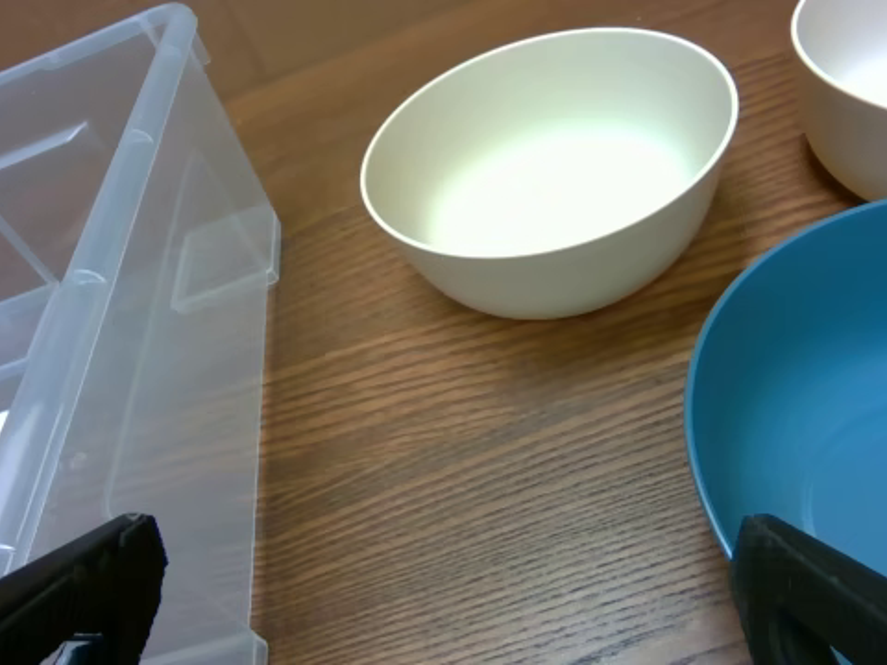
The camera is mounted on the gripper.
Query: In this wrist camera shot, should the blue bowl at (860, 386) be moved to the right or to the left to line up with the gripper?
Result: left
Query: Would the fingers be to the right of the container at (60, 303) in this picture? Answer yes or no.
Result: Yes.
